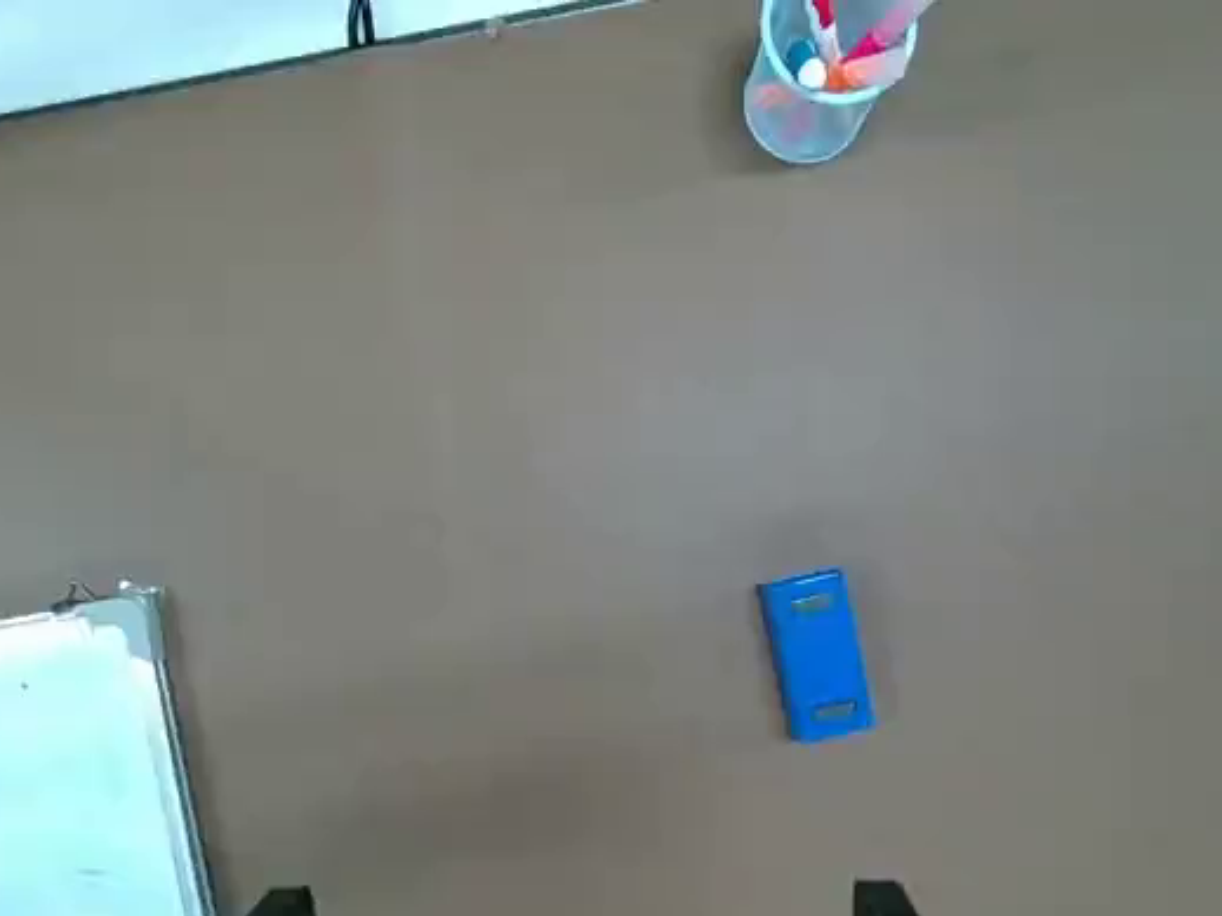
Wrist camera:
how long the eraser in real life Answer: 111 mm.
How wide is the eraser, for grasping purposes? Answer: 60 mm.
